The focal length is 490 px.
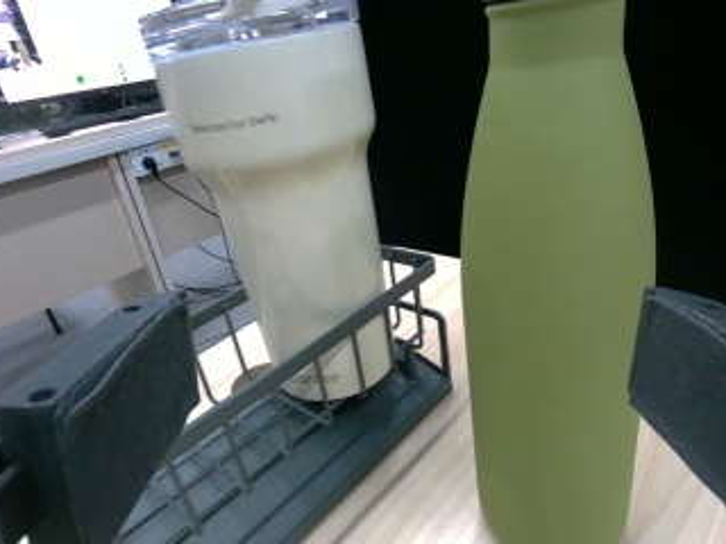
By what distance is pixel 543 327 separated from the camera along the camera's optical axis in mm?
166

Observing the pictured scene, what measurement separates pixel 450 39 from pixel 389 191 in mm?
495

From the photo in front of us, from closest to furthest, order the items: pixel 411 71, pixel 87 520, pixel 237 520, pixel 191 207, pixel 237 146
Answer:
pixel 87 520
pixel 237 146
pixel 237 520
pixel 411 71
pixel 191 207

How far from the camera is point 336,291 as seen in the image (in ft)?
0.844

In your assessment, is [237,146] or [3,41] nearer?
[237,146]

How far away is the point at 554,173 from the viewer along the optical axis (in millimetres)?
147

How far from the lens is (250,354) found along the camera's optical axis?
43.3 centimetres

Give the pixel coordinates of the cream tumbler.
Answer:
[273, 193]

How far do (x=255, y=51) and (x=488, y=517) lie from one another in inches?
9.30

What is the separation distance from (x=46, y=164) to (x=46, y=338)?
36.77 inches

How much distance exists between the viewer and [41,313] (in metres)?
2.098

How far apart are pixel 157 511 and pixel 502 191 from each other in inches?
9.23

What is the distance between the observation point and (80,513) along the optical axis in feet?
0.205

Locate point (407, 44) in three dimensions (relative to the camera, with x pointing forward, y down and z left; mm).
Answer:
(1186, -552, -108)

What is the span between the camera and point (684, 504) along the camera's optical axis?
243 mm

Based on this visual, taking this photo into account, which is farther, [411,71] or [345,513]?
[411,71]

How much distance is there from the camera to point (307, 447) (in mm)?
291

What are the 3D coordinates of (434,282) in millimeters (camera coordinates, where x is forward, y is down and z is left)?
(501, 10, -73)
